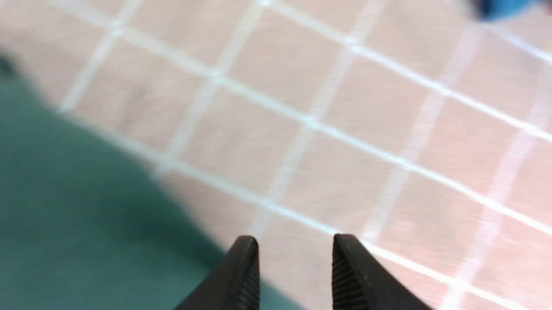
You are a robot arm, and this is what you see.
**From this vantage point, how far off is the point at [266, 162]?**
166 millimetres.

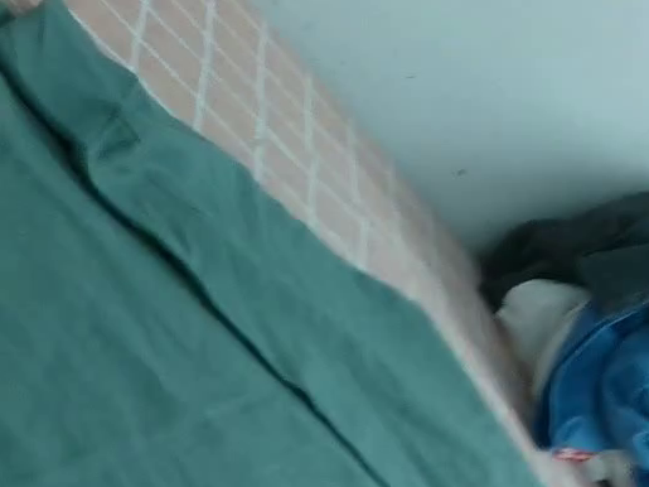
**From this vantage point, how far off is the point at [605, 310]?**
768 millimetres.

